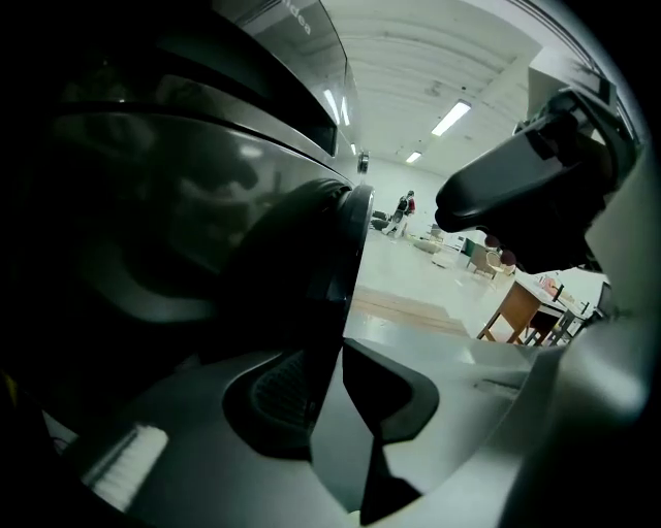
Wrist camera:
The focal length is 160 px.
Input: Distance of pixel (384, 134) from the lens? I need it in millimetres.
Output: Pixel (384, 134) appears at a camera distance of 3182 millimetres.
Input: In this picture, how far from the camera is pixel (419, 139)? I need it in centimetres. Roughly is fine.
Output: From the viewpoint of this photo, pixel (419, 139) is 285 centimetres away.
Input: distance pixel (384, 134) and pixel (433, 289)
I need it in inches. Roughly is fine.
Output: The distance from pixel (384, 134) to pixel (433, 289) is 152 inches.
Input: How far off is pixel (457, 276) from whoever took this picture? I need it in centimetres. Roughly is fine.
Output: Pixel (457, 276) appears at a camera distance of 264 centimetres.
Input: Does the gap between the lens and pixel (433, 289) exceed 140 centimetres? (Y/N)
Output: Y
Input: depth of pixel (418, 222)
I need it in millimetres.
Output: In this image, the depth of pixel (418, 222) is roughly 5274 millimetres.
